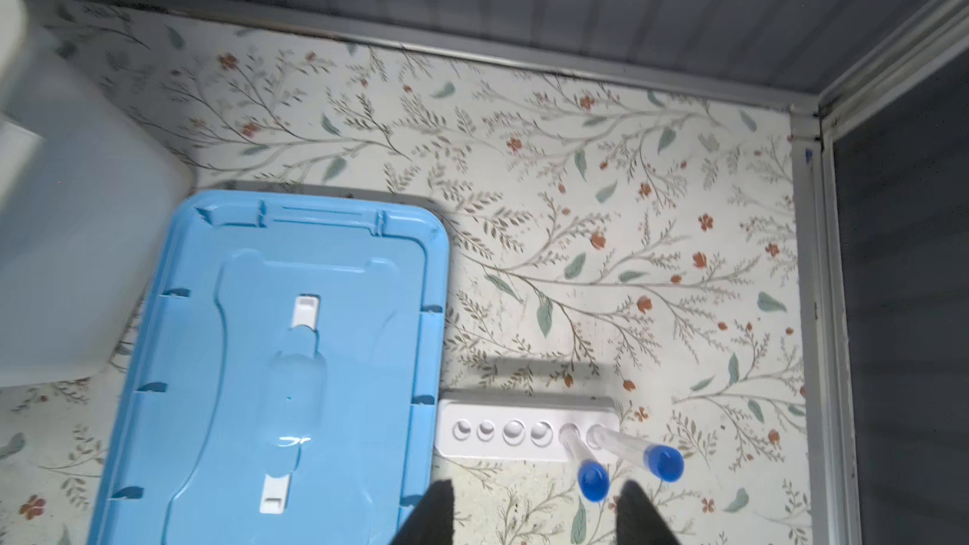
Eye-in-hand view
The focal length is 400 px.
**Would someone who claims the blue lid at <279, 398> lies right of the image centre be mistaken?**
yes

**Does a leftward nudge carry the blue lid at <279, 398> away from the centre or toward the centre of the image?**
away from the centre

